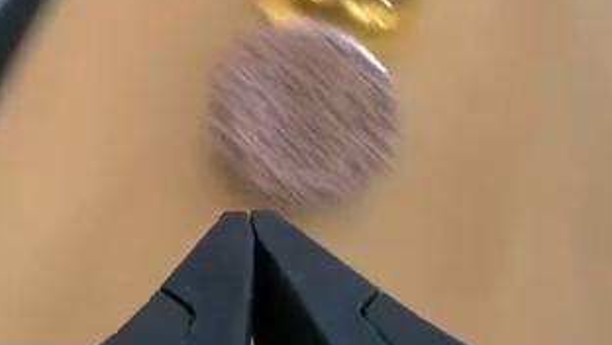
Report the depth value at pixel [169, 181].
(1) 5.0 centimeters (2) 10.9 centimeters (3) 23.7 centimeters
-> 3
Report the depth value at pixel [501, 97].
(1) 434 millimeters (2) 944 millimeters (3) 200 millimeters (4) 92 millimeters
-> 1
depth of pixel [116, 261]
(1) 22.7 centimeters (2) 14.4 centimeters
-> 1
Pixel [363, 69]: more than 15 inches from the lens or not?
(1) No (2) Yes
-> 1
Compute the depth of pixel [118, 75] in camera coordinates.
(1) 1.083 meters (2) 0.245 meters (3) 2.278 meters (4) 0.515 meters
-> 2
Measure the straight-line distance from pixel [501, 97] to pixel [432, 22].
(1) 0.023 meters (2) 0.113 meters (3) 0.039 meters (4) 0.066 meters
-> 4
